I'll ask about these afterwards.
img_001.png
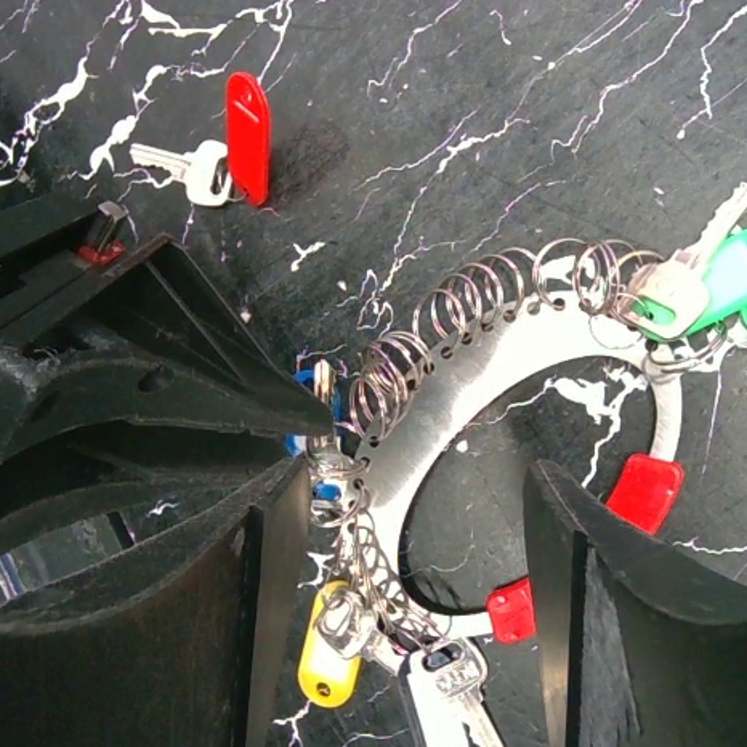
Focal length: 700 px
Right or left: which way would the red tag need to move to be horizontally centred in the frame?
right
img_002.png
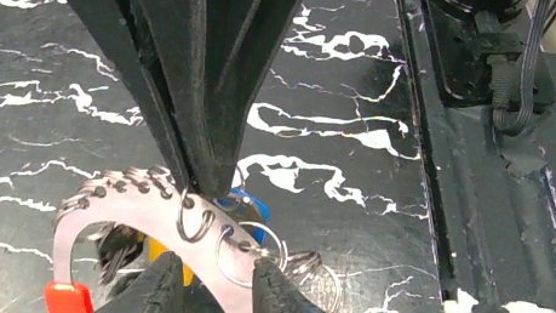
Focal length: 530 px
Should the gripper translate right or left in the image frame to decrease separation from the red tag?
left
